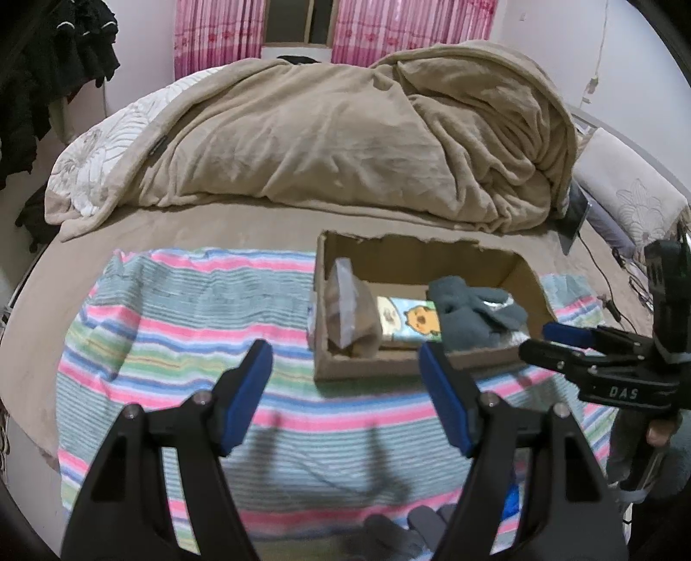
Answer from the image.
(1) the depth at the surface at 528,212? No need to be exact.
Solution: 48cm
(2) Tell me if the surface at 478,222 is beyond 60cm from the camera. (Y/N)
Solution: N
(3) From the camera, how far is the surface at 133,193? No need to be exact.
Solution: 35cm
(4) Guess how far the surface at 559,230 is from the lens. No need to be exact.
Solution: 60cm
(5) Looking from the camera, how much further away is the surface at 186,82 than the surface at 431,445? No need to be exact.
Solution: 19cm
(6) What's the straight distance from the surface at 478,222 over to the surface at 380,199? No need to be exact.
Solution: 22cm
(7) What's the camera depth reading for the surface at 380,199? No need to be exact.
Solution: 43cm
